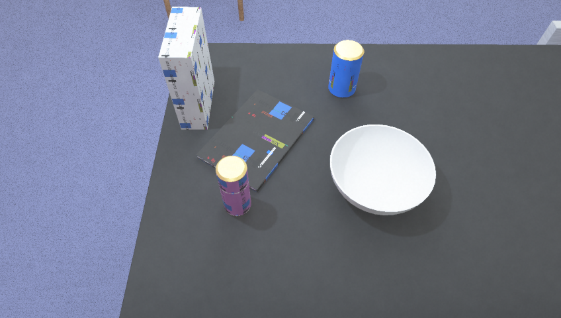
Quick one: depth of the book at column 258, row 136? Report lengths in inches.
33.8 inches.
How far does the can at column 234, row 185 lie from the point of view of this shot? Report lengths in inches.
26.1 inches.
Compare the depth of the point at column 282, row 40 and the box at column 188, row 67; which is closer to the camera?
The box at column 188, row 67.
What distance is the bowl at column 382, row 169 from the camera at? Report lengths in inches.
32.2 inches.
Say how much deeper the point at column 413, row 93 sits than the point at column 392, row 183. Report lengths in inches.
5.9 inches.
